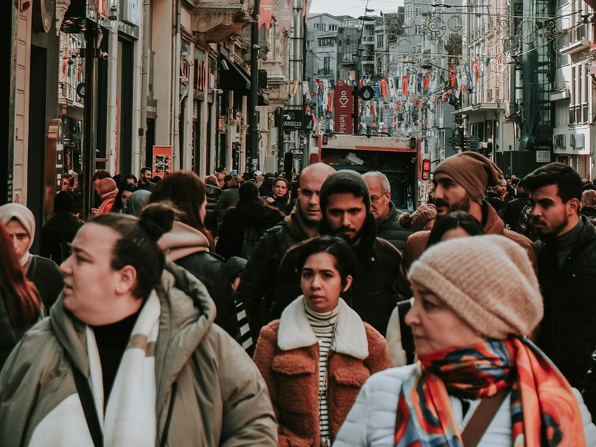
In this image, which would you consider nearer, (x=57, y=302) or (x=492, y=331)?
(x=492, y=331)

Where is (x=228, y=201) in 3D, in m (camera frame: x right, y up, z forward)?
(-1.04, 0.33, 17.25)

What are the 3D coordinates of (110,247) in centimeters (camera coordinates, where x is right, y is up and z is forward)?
(-57, -7, 349)

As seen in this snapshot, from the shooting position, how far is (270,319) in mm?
6245

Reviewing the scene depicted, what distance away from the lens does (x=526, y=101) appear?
67.9 meters

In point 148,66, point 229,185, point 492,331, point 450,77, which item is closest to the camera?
point 492,331

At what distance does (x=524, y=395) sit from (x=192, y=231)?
10.0 ft

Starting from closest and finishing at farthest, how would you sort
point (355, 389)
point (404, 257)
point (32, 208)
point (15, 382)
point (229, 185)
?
point (15, 382) → point (355, 389) → point (404, 257) → point (32, 208) → point (229, 185)

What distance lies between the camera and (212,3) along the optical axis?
32882mm

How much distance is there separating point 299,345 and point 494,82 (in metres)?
76.1

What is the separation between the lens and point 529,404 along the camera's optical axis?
2.82 metres

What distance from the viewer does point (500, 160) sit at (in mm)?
67086

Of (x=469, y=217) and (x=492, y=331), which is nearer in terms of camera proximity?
(x=492, y=331)

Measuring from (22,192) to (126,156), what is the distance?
926cm

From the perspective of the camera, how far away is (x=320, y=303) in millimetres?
5116

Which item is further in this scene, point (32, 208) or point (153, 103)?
point (153, 103)

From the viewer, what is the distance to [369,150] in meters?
24.6

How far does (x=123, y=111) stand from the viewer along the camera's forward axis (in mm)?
25010

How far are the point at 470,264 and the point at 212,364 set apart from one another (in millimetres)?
943

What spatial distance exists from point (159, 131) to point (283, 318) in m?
24.1

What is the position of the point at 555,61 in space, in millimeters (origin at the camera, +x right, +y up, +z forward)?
(14795, 9275, 66230)

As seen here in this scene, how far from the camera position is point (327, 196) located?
6.23 metres

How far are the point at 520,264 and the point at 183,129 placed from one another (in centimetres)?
2922
